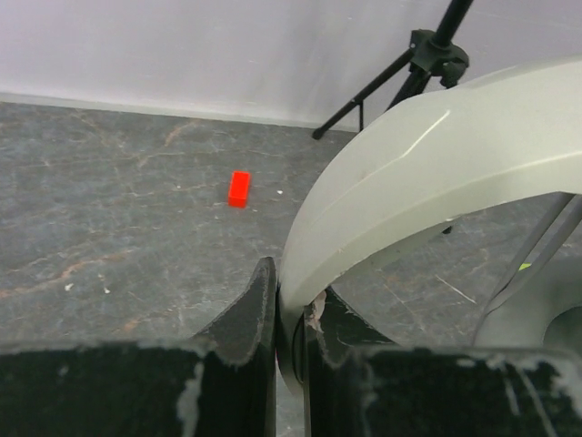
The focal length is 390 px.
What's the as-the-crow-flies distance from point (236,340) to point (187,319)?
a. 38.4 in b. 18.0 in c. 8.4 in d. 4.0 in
b.
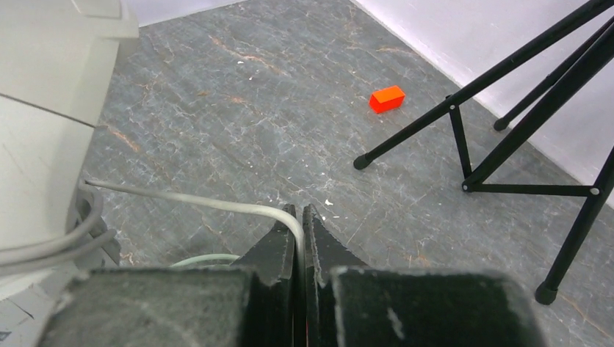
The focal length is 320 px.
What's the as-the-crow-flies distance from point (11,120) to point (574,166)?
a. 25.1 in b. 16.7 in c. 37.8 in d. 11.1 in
a.
